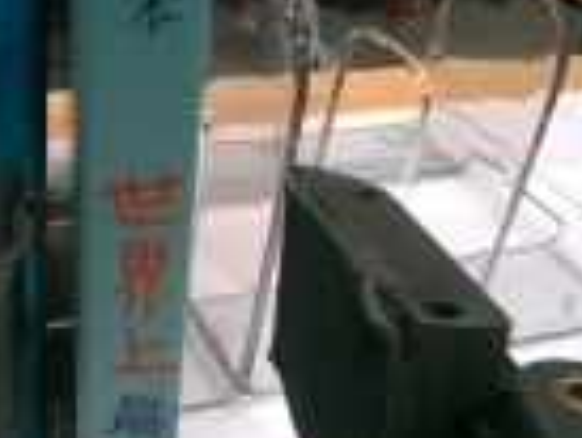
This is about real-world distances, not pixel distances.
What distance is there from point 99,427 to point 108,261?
0.056 feet

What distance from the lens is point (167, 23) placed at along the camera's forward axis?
2.12 inches

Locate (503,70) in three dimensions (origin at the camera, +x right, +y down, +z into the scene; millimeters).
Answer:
(63, -46, 305)

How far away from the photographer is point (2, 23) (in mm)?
89

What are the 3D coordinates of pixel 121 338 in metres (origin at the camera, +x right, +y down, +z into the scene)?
(-0.013, 0.009, 0.068)

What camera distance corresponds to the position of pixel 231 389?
0.942 feet

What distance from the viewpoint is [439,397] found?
78 millimetres

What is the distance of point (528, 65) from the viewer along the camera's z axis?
0.972ft

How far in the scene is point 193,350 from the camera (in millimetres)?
296

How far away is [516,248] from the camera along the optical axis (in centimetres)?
38.3

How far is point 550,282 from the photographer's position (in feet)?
1.211

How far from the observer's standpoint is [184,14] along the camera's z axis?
0.054m

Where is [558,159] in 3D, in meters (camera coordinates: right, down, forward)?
(0.098, -0.023, 0.382)
